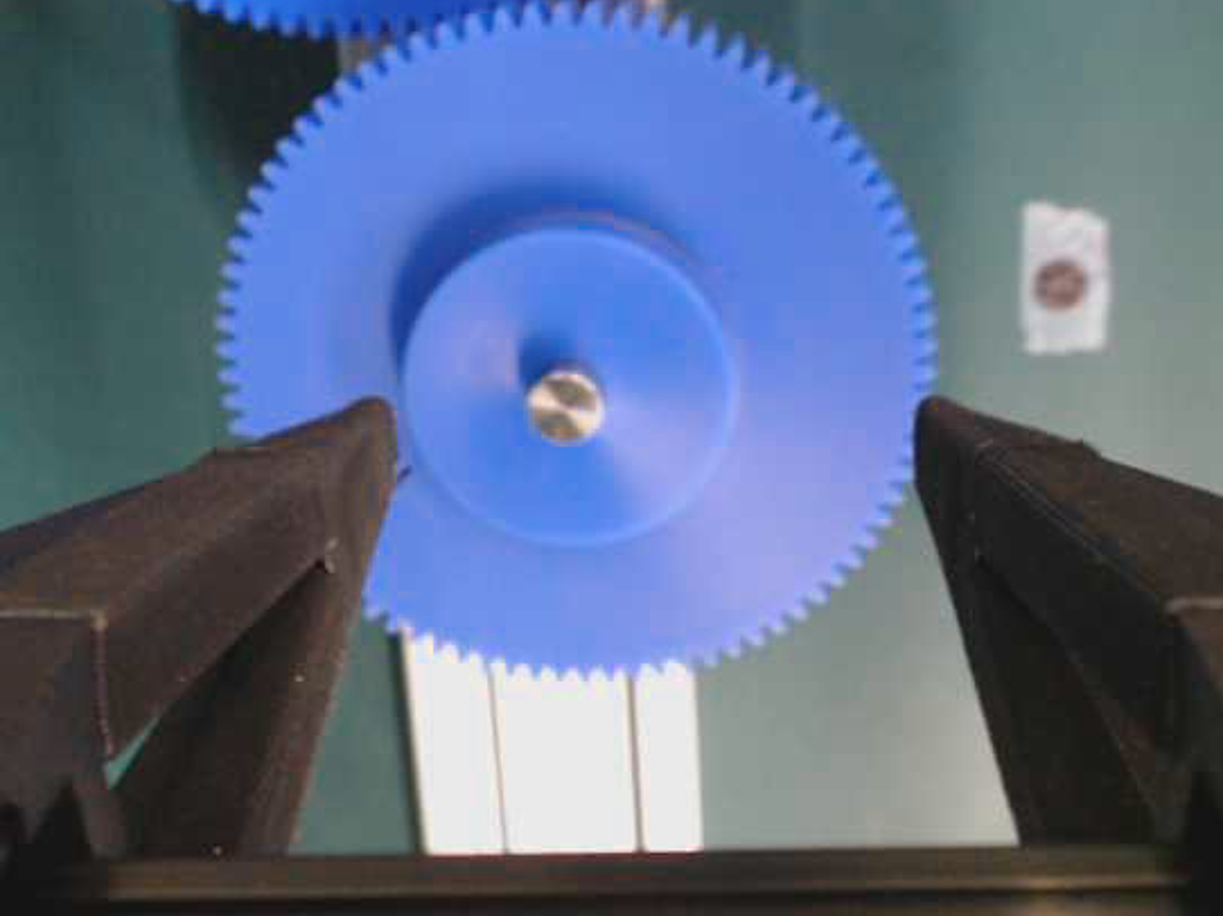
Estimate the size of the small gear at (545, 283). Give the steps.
True span ~ 12.4 cm
Opposite edges: (377, 59), (797, 619)
Span in pixels = sqrt((797 - 377)**2 + (619 - 59)**2) = 700 px
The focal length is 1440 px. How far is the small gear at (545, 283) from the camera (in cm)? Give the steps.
Distance from the camera = focal length * true span / span in pixels = 1440 * 12.4 / 700 = 25.5 cm
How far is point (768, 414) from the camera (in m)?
0.251
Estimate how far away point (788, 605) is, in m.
0.263
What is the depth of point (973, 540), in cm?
14.2
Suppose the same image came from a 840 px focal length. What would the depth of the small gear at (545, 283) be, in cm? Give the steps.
Distance from the camera = focal length * true span / span in pixels = 840 * 12.4 / 700 = 14.9 cm
